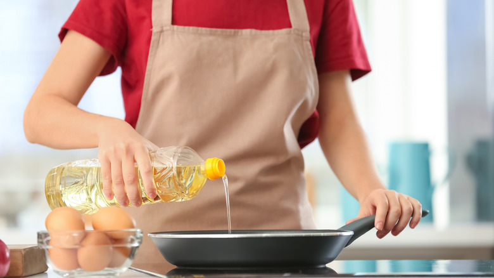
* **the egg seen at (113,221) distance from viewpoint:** 0.95 meters
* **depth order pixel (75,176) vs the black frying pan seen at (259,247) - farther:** Pixel (75,176)
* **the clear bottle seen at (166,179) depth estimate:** 1.19 meters
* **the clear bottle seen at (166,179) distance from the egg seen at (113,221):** 0.25 meters
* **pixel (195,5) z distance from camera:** 1.39 meters
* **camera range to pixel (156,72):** 1.36 meters
